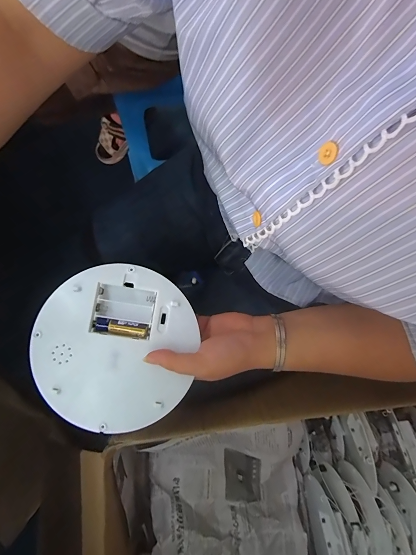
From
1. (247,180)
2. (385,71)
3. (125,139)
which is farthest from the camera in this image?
(125,139)

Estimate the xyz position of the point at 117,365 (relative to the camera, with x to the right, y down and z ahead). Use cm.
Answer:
(-8.4, 8.2, 27.1)

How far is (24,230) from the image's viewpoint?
96.1cm

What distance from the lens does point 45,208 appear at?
3.266 feet

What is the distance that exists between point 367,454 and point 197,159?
20.19 inches

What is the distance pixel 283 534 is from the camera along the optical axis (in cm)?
47.0

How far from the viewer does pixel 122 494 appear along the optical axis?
426 mm

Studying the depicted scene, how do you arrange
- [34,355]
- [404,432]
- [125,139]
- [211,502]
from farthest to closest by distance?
1. [125,139]
2. [211,502]
3. [404,432]
4. [34,355]

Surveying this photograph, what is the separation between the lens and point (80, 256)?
102.7 centimetres

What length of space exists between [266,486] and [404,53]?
1.832 ft

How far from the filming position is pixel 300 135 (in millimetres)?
185

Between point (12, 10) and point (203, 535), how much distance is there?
2.115 ft

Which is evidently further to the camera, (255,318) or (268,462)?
(268,462)

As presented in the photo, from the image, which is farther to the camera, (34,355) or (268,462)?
(268,462)

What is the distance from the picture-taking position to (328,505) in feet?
1.437

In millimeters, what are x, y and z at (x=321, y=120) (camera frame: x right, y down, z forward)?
(68, -94, 175)

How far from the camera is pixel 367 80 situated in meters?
0.153

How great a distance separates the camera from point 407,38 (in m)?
0.137

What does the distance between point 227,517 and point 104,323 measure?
43.8cm

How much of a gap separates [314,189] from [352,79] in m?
0.059

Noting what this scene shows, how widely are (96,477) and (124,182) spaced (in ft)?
3.162

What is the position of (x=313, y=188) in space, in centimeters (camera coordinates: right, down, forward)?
(6.7, -5.6, 18.5)

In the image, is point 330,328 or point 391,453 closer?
point 330,328
